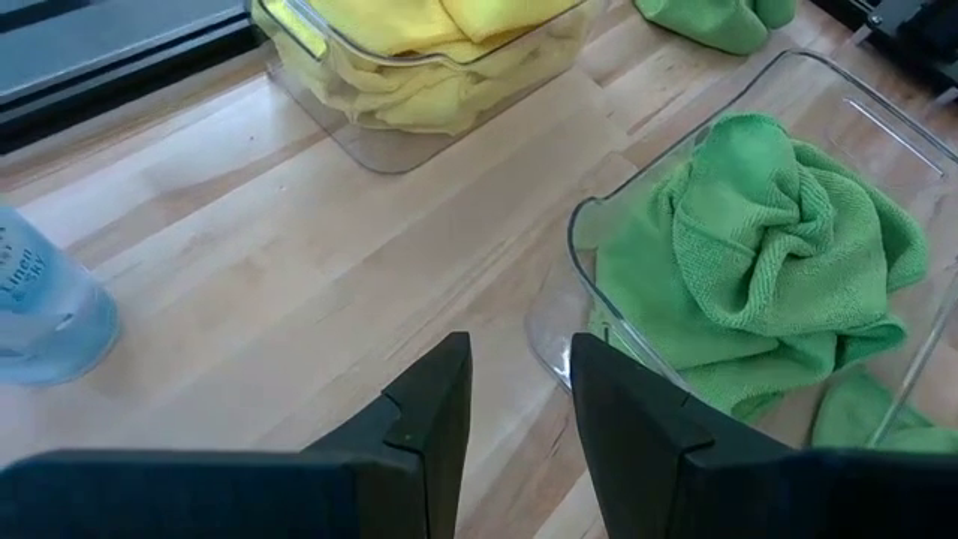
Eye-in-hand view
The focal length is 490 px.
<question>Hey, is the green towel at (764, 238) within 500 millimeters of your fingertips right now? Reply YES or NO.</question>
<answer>YES</answer>
